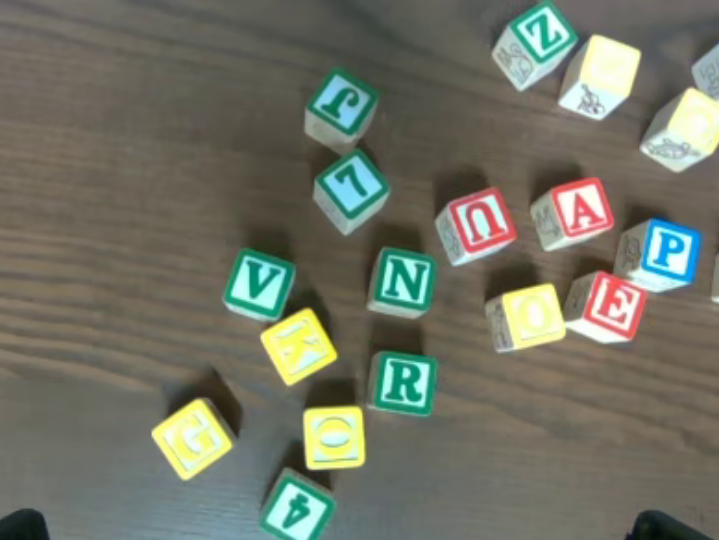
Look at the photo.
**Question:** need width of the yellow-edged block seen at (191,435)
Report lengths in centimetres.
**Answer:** It measures about 3.2 centimetres.

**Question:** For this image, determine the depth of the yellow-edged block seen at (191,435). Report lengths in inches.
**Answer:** Approximately 11.7 inches.

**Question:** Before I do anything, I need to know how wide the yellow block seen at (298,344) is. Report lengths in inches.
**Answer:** Looks like 1.2 inches.

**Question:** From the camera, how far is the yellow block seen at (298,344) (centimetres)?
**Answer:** Roughly 30.6 centimetres from the viewpoint.

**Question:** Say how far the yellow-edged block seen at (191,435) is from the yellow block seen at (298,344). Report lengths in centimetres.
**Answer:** Best guess: 7.0 centimetres.

